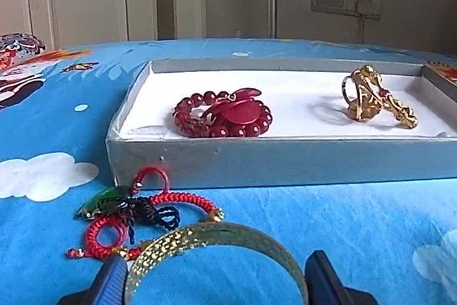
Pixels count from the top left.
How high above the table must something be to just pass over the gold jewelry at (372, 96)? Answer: 4.1 cm
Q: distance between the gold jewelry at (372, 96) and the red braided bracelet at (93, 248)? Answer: 22.8 cm
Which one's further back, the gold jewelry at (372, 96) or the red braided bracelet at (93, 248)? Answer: the gold jewelry
